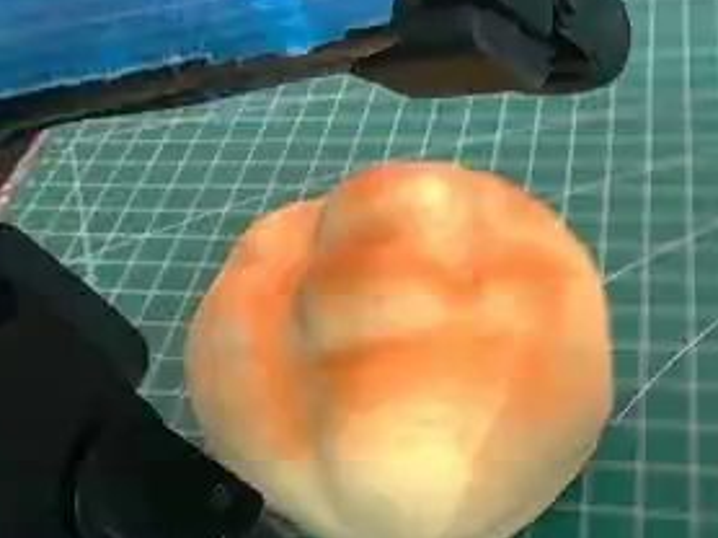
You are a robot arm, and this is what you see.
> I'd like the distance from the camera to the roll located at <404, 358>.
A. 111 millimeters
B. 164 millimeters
B. 164 millimeters
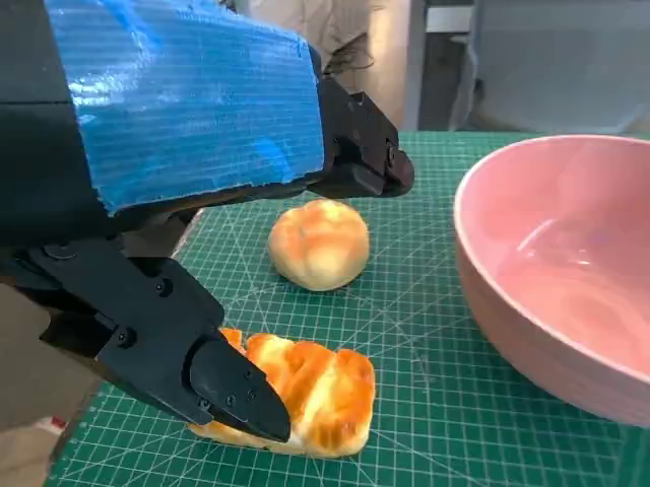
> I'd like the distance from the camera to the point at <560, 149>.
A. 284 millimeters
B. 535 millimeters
A. 284 millimeters
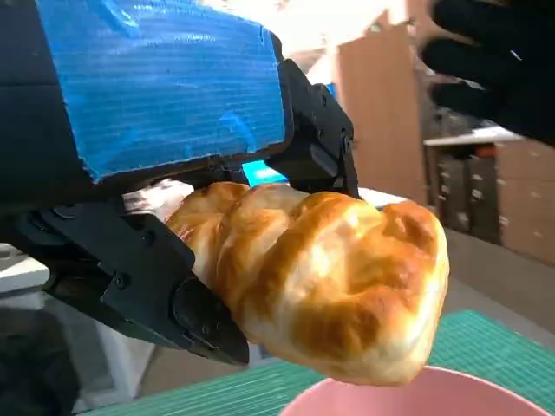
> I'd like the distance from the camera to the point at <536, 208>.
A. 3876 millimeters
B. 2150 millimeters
B. 2150 millimeters
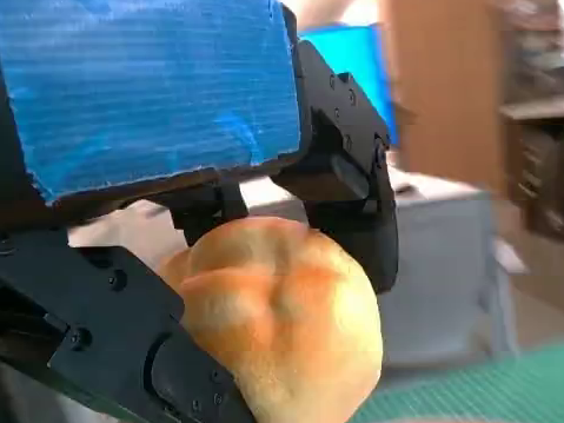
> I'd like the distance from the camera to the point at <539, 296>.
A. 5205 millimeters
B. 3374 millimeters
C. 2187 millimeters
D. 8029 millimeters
C. 2187 millimeters
